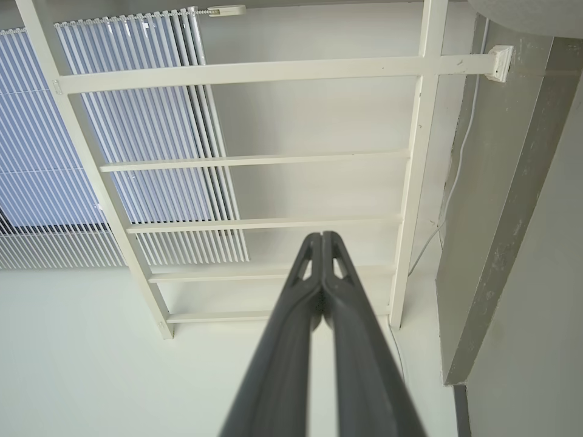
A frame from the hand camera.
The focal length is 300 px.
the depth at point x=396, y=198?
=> 104.8 cm
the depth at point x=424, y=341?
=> 103.0 cm
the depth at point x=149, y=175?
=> 92.2 cm
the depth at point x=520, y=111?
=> 55.5 cm
